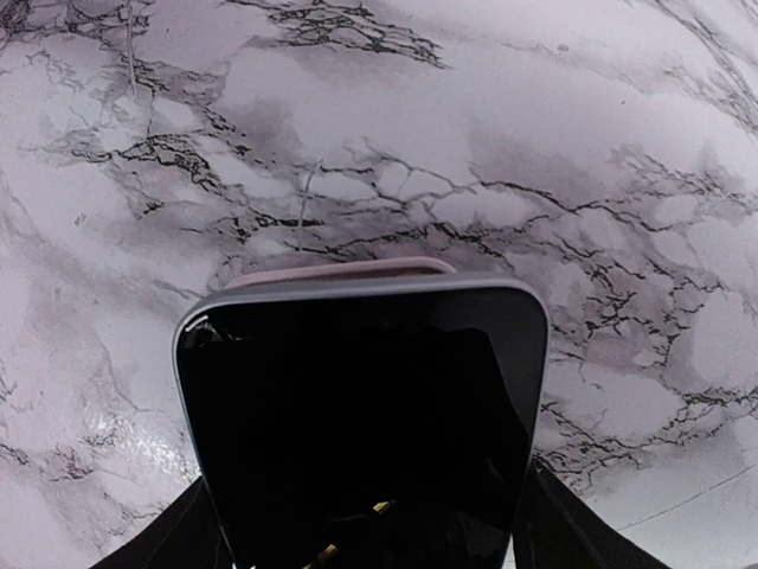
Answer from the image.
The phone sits 2.9 cm from the gripper's fingertips.
